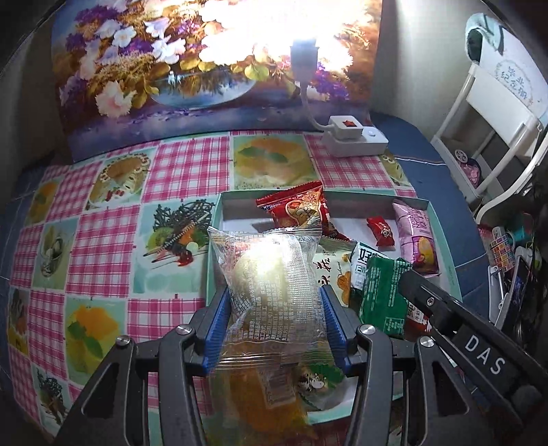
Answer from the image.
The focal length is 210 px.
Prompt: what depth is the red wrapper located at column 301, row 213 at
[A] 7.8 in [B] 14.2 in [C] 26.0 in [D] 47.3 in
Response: [A]

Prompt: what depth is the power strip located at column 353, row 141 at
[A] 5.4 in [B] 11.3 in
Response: [B]

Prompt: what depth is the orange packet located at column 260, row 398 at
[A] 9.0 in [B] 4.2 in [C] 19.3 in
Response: [B]

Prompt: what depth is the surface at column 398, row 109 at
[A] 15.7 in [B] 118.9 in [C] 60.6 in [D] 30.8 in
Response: [A]

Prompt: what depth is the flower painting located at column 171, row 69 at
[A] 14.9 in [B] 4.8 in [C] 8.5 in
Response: [C]

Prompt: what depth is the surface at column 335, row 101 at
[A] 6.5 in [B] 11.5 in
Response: [B]

